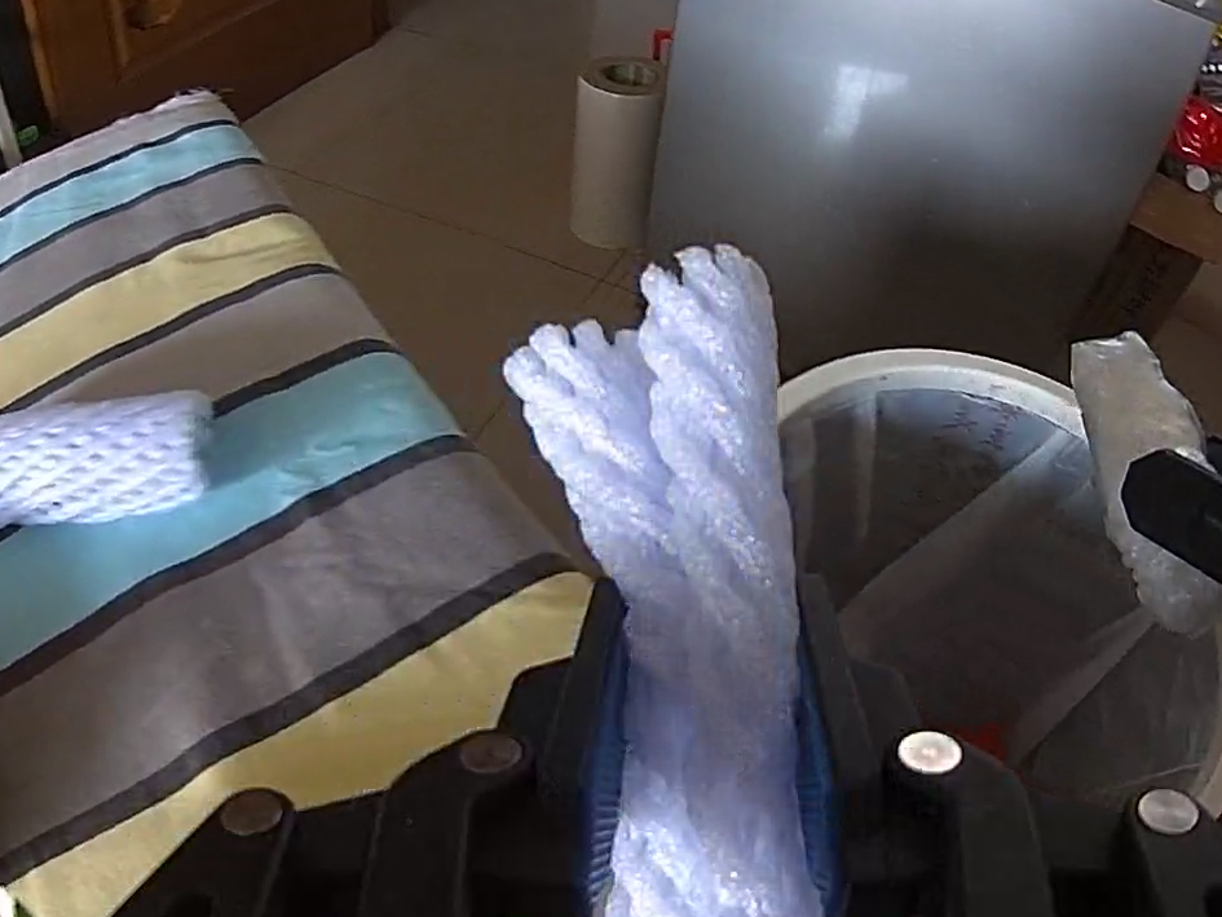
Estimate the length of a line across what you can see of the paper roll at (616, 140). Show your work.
Physical size ≈ 26.2 cm
Edges: (609, 247), (622, 58)
Size in pixels = sqrt((622 - 609)^2 + (247 - 58)^2) = 189 px
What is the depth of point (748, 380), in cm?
11.9
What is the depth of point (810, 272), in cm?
83.8
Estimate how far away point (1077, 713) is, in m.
0.351
